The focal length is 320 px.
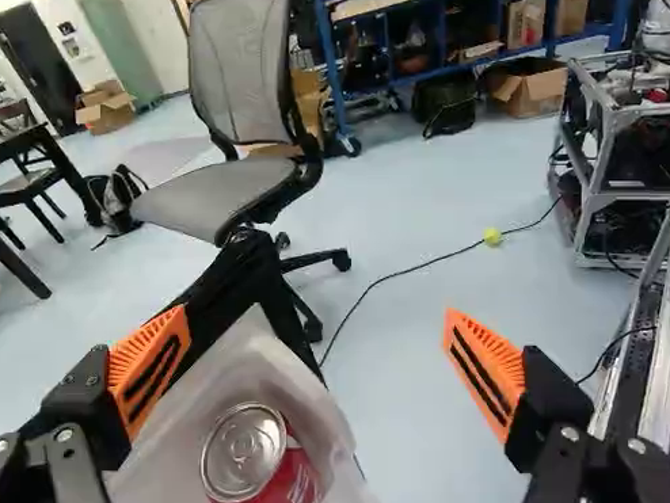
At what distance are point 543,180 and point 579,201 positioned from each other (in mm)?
462

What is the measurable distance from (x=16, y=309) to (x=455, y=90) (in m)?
2.983

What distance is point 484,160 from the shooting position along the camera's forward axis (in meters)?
1.878

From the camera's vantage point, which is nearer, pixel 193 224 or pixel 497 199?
pixel 193 224

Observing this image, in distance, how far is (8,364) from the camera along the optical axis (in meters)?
1.379

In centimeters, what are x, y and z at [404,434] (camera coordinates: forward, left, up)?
(86.5, -18.1, -47.9)

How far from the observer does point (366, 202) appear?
1.807 metres

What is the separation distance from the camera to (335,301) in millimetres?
1277

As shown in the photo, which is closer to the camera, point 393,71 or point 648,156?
point 648,156

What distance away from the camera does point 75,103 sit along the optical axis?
5519 mm

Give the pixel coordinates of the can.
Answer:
(263, 471)

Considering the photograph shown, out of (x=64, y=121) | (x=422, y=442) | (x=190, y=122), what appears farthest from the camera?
(x=64, y=121)

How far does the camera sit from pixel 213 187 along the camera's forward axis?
97.6cm

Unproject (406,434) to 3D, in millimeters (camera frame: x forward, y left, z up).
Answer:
(864, -184, -479)

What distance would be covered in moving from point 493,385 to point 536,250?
1.333 m

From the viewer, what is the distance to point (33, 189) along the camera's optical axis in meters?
2.054

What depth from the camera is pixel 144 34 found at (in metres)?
5.625

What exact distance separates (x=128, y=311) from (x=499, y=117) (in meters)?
2.595

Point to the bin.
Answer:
[162,465]
